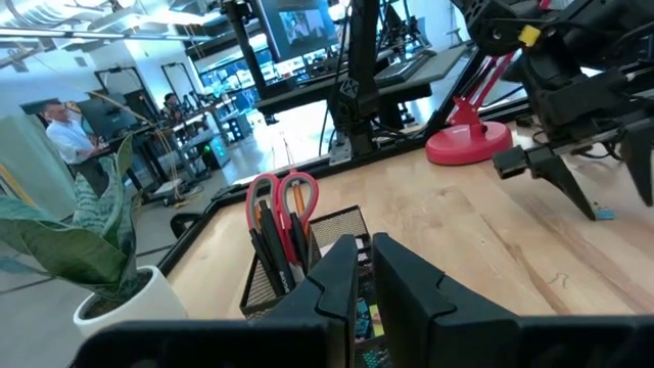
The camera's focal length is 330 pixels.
Q1. From where the camera is, is pixel (457, 109) the more distant one compared to pixel (616, 173)? (yes/no)
A1. Yes.

Q2. Checking: how far is pixel (423, 165) from pixel (616, 173) in m? Leave out the unit.
A2. 0.272

Q3. Which is closer to the camera if you compare pixel (599, 117) and pixel (17, 345)?
A3. pixel (599, 117)

Q4. How far off is pixel (324, 251) from whoever took this picture in m? Leave out the unit.
A4. 0.430

